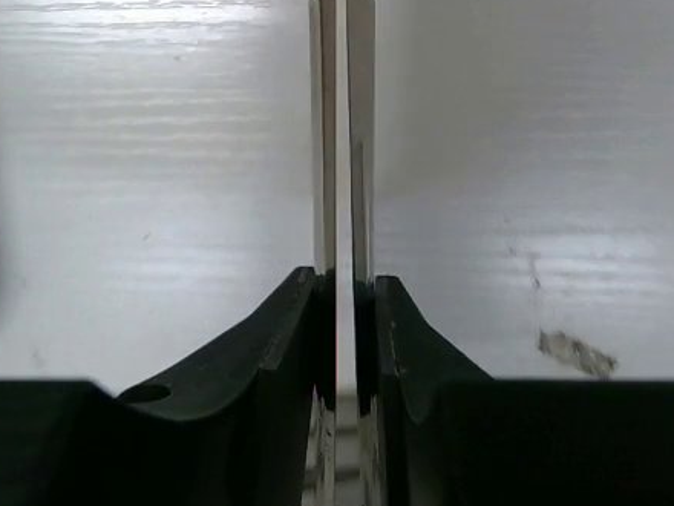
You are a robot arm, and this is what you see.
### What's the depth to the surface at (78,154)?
~0.165 m.

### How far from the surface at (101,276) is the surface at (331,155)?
~0.079 m.

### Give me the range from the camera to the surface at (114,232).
~0.176 m.

